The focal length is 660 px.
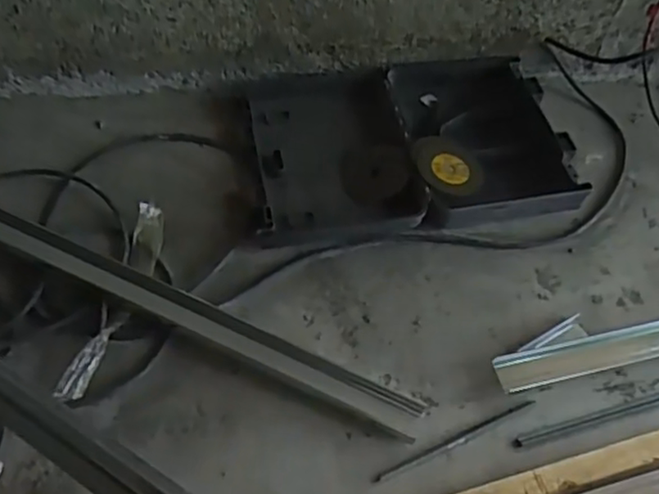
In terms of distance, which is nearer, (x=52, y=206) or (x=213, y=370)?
(x=213, y=370)

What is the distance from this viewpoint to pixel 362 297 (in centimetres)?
90.4

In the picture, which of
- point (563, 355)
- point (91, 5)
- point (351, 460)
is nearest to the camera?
point (351, 460)

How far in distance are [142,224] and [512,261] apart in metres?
0.532

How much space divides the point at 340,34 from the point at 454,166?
288 mm

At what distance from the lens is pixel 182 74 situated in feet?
3.538

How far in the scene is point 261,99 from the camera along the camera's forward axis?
3.526 feet

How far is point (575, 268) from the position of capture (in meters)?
0.948

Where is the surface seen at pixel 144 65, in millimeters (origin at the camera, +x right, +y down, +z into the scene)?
(-297, -292, 1058)

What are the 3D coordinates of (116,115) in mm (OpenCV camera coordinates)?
(-345, -213, 1071)

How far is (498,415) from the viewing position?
81.2cm

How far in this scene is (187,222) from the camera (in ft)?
3.075

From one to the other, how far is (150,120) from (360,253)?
0.415 m

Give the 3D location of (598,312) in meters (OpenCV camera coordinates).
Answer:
(0.374, 0.092, 0.904)

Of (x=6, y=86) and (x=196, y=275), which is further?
(x=6, y=86)

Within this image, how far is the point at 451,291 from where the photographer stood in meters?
0.914

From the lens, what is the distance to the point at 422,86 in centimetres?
113.4

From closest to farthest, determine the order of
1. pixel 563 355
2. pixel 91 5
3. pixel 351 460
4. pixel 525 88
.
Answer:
pixel 351 460
pixel 563 355
pixel 91 5
pixel 525 88

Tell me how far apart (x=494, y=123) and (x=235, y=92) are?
1.394 feet

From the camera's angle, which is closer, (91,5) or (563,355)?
(563,355)

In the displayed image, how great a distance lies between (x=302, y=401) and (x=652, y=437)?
16.84 inches

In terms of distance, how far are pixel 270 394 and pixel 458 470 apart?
243mm

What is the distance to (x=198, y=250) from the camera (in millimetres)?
916
